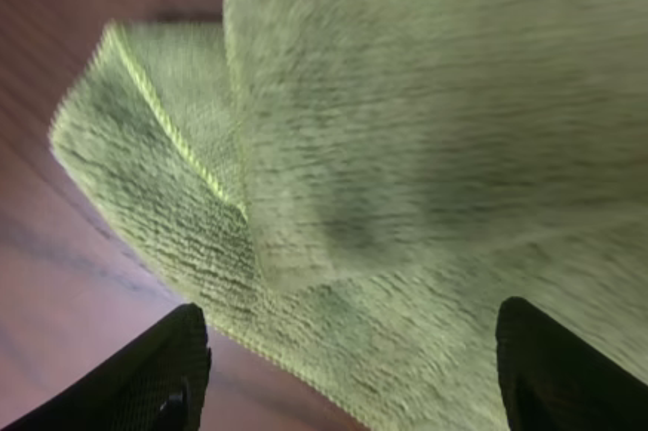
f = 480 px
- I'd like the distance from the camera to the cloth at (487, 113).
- 0.139 meters.
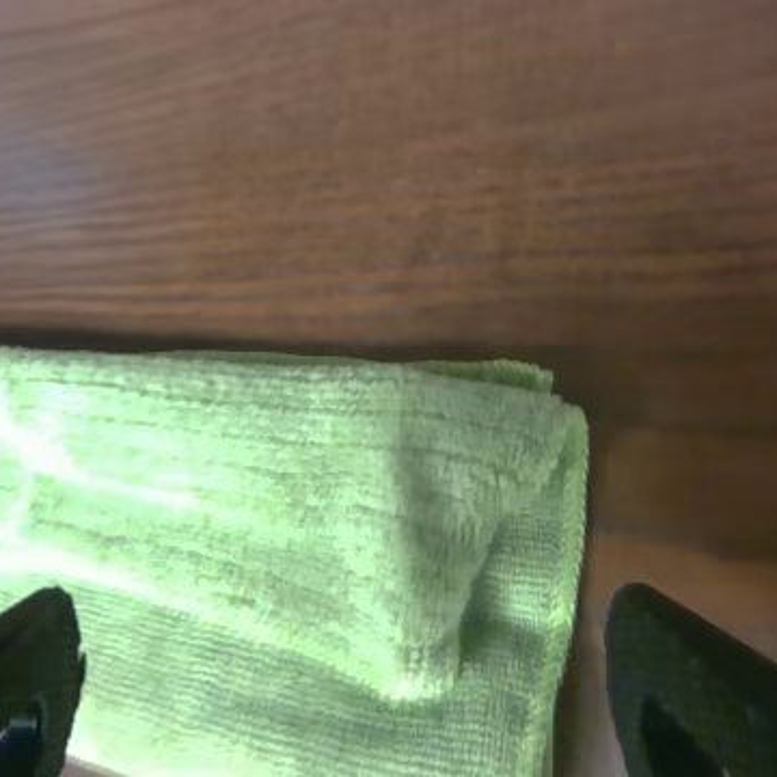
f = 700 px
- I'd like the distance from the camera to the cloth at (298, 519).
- 0.165 meters.
